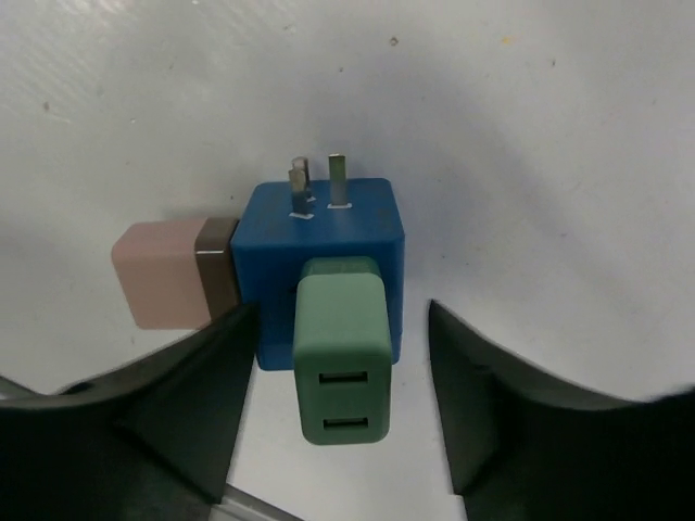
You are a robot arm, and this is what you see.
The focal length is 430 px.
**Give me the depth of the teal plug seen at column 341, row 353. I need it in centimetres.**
10.7 centimetres from the camera.

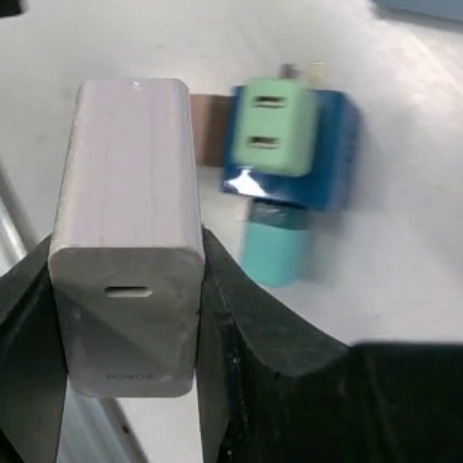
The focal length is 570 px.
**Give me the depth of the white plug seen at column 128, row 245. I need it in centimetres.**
10.2 centimetres from the camera.

